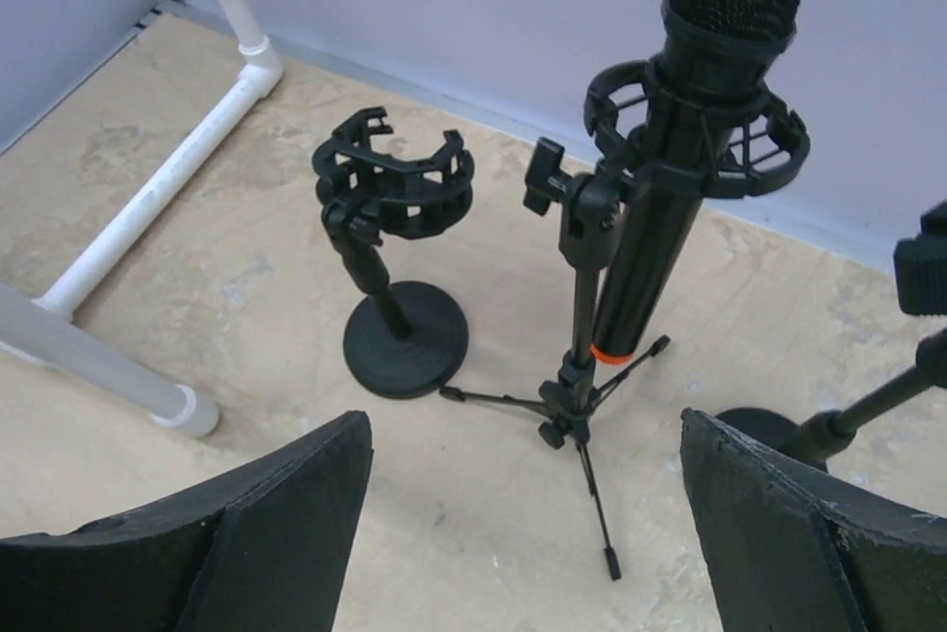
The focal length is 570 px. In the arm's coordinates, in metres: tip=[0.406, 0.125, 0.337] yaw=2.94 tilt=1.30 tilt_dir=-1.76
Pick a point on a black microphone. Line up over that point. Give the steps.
Black microphone: at (705, 92)
Going straight down, the gripper lands at: (540, 558)
Error right in the image ≈ 0.068 m
Error up in the image ≈ 0.135 m
Image right, in the arm's axes = (cos(yaw), sin(yaw)) = (cos(2.94), sin(2.94)) = (-0.980, 0.200)
Image up, in the arm's axes = (-sin(yaw), cos(yaw)) = (-0.200, -0.980)
Move = error right · image right + error up · image up = 0.068 · (-0.980, 0.200) + 0.135 · (-0.200, -0.980) = (-0.094, -0.119) m
Target = tip + move = (0.406, 0.125) + (-0.094, -0.119) = (0.312, 0.006) m
Distance to move = √((-0.094)² + (-0.119)²) = 0.152 m
Already lined up (within 0.02 m)? 0.152 ≥ 0.02, so no
